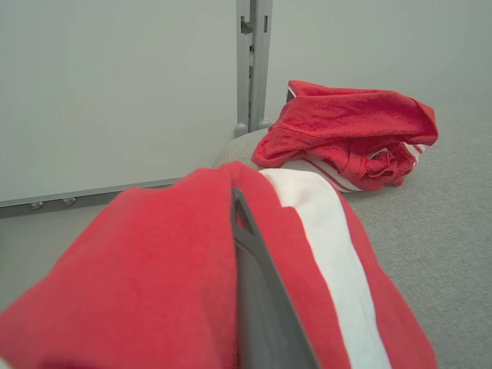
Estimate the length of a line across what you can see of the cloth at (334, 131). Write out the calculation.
Actual size: about 14.4 cm
Edges: (280, 114), (418, 157)
Apparent size = sqrt((418 - 280)^2 + (157 - 114)^2) = 145 px
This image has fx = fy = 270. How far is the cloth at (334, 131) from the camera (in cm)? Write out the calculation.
Depth = focal length * actual size / apparent size = 270 * 14.4 / 145 = 26.8 cm
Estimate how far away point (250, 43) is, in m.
0.613
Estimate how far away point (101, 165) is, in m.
0.718
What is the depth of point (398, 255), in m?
0.219
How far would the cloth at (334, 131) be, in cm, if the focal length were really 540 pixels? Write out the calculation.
Depth = focal length * actual size / apparent size = 540 * 14.4 / 145 = 53.6 cm
